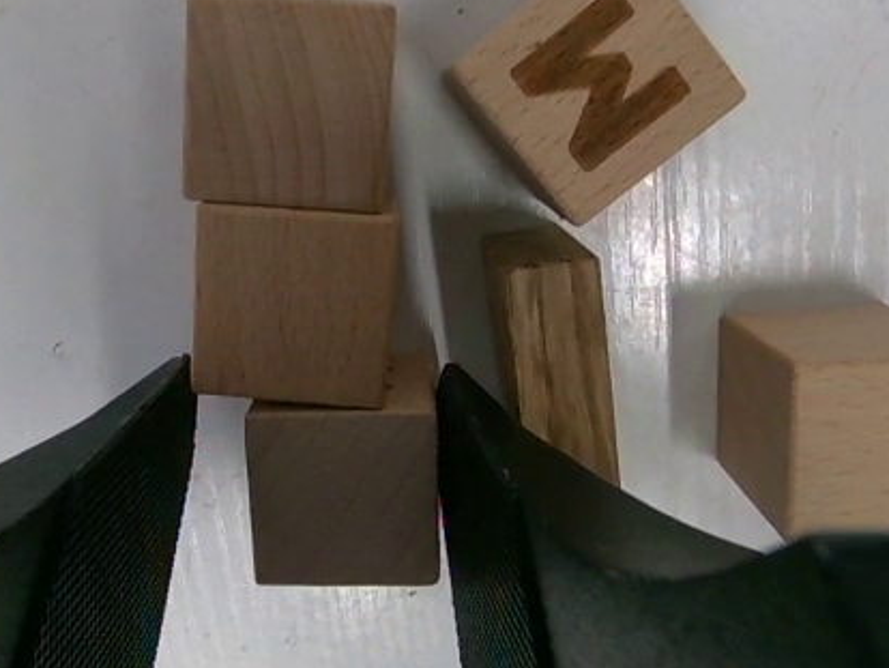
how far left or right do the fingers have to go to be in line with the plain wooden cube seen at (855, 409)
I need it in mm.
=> right by 82 millimeters
